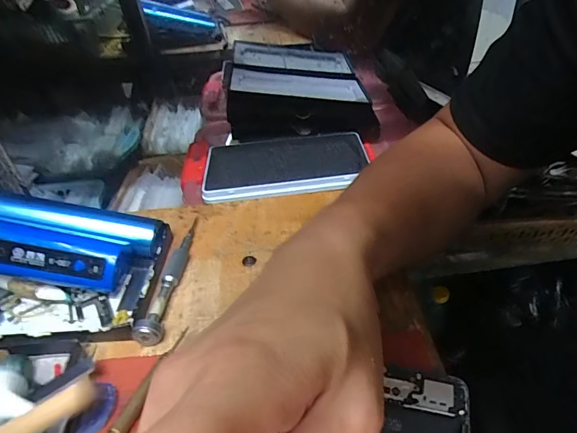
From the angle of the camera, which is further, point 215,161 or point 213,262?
point 215,161

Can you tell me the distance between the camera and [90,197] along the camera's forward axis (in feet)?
1.889

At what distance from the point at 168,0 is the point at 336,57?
0.340 m

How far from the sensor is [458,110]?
13.23 inches

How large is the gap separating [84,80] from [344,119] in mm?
514

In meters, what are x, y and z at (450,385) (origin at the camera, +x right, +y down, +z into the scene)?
(0.088, 0.092, 0.217)

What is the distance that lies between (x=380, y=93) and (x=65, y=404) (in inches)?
21.47

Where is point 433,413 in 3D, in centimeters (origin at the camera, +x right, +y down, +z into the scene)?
(7.5, 10.2, 20.8)

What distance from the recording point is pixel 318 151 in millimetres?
490

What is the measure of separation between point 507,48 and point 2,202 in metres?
0.387

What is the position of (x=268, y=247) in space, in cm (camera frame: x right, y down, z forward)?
(-1.5, 2.5, 33.7)

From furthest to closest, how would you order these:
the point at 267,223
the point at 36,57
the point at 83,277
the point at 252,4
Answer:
the point at 252,4
the point at 36,57
the point at 267,223
the point at 83,277

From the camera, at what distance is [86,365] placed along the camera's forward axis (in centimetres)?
24.3

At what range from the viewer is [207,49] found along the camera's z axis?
73.8 centimetres

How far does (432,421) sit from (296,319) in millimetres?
122

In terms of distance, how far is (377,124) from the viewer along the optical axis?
49.4cm

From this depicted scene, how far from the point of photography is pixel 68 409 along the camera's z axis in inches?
7.68

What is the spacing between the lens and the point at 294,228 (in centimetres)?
35.7

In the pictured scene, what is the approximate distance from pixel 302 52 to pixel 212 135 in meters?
0.187

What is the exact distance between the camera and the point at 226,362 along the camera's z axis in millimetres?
115

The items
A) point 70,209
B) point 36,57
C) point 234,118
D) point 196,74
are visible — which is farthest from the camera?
point 196,74

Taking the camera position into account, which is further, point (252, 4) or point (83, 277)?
point (252, 4)
